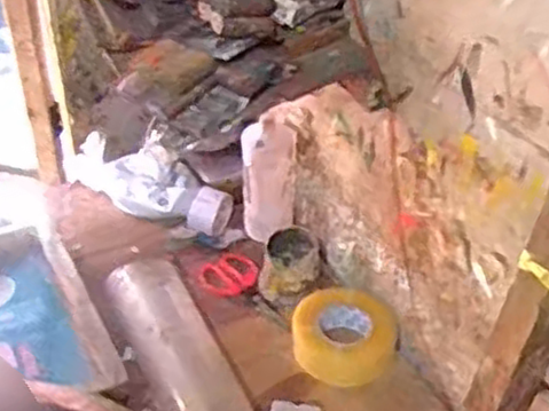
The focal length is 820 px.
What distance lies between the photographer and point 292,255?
129.4 centimetres

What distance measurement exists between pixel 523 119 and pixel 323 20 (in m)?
0.329

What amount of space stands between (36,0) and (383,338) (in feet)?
2.731

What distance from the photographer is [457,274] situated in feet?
3.481

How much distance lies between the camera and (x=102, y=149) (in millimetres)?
1570

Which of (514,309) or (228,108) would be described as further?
(228,108)

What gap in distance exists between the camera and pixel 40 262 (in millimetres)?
1366

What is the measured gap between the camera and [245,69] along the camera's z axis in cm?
102.4

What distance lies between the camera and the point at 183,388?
3.681 feet

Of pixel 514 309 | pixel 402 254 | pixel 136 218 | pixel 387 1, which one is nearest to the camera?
pixel 514 309

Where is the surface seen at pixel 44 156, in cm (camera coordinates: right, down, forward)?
(-47.4, -10.1, 165.0)

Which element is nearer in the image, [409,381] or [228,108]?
[228,108]

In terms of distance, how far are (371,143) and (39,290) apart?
0.596 metres

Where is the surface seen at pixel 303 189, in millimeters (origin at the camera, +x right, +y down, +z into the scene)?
(46, -27, 1379)

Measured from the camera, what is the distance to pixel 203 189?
4.787 feet

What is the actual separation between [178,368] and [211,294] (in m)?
0.220

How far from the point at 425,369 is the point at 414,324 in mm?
63

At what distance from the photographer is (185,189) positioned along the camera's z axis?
1474 mm

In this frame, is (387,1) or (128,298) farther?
(128,298)

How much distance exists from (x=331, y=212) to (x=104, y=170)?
462 millimetres

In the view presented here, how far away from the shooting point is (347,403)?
1163mm

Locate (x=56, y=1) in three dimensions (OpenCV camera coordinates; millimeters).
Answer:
(-378, -354, 1381)

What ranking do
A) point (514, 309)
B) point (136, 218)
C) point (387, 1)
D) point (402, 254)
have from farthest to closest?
1. point (136, 218)
2. point (402, 254)
3. point (387, 1)
4. point (514, 309)
